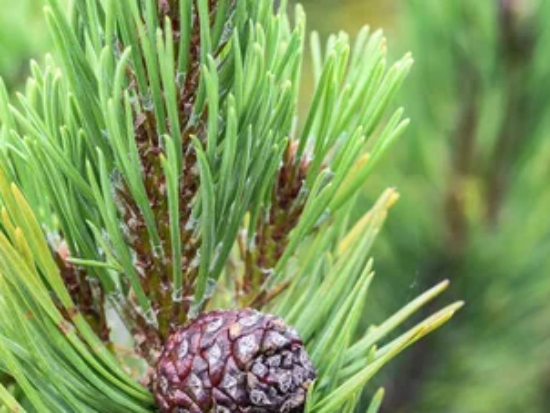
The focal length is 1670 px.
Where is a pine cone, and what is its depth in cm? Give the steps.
Pixel: (234, 379)
Edges: (155, 393), (312, 364)
Size in pixels = √((312 − 155)² + (393 − 364)²) = 160 px
Real size ≈ 3.2 cm
Depth = focal length × real size ÷ size in pixels = 1670 × 3.2 ÷ 160 = 33.4 cm
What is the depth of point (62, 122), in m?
0.342
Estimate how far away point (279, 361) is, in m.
0.334
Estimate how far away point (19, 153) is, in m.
0.330
